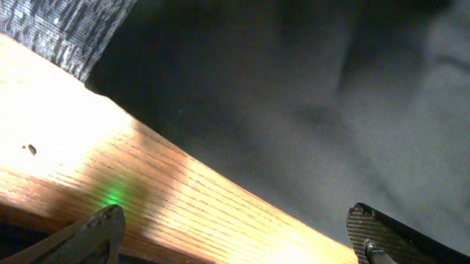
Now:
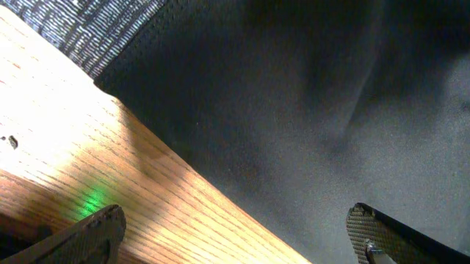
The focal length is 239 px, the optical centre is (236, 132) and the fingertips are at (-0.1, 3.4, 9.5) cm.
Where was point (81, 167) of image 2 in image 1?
[92, 165]
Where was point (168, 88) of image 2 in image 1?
[150, 82]
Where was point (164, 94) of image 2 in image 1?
[148, 88]
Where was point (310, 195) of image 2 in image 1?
[303, 166]
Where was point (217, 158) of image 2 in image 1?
[206, 141]
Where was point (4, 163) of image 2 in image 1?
[28, 168]
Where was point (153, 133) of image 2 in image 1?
[146, 125]
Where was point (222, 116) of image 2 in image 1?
[203, 101]
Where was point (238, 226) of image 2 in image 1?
[242, 205]
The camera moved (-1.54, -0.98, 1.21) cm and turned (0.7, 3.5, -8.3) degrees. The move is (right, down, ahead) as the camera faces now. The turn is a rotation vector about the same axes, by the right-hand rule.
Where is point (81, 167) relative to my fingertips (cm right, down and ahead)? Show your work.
In image 1: (92, 165)
Lens distortion: small
Corrected for the turn = (92, 165) rotated by (-0.7, -3.5, 8.3) degrees = (67, 146)
Disparity in y = 146 - 167 = -21 px
Pixels from centre = 146 - 132 = 14 px
Depth = (focal length × move down - pixels from centre × move ahead) / disparity = (239 × (-0.98) - 14 × 1.21) / (-21) = (-234.22 - 16.94) / (-21) = -251.16 / (-21) = 12.0 cm
Right of the camera = (x - centre x) × depth / focal length = (81 - 236) × 12.0 / 239 = -7.8 cm
Down from the camera = (y - centre y) × depth / focal length = (167 - 132) × 12.0 / 239 = 1.8 cm
From the fingertips = (right, down, depth) - fingertips = (-7.8, 1.8, 12.0) - (-0.1, 3.4, 9.5) = (-7.7, -1.6, 2.5) cm
Is that point where the fingertips would close? no
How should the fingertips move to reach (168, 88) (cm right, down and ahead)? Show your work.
In image 1: (150, 82)
Lens distortion: small
Corrected for the turn = (150, 82) rotated by (-0.7, -3.5, 8.3) degrees = (142, 71)
Disparity in x = 142 - 168 = -26 px
Pixels from centre = 142 - 236 = -94 px
Depth = (focal length × move right - pixels from centre × move ahead) / disparity = (239 × (-1.54) - (-94) × 1.21) / (-26) = (-368.06 - (-113.74)) / (-26) = -254.32 / (-26) = 9.8 cm
Right of the camera = (x - centre x) × depth / focal length = (168 - 236) × 9.8 / 239 = -2.8 cm
Down from the camera = (y - centre y) × depth / focal length = (88 - 132) × 9.8 / 239 = -1.8 cm
From the fingertips = (right, down, depth) - fingertips = (-2.8, -1.8, 9.8) - (-0.1, 3.4, 9.5) = (-2.7, -5.2, 0.3) cm
Is that point where the fingertips would close? no
